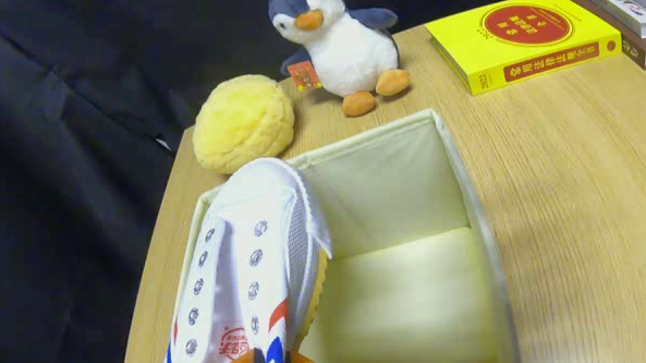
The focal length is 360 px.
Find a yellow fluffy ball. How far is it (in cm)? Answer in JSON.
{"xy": [244, 123], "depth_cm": 45.7}
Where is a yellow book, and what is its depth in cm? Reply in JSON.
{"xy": [523, 39], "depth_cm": 32.6}
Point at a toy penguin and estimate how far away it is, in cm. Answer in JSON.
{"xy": [338, 48], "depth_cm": 41.2}
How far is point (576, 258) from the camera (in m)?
0.21
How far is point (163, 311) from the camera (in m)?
0.45
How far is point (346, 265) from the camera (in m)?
0.35
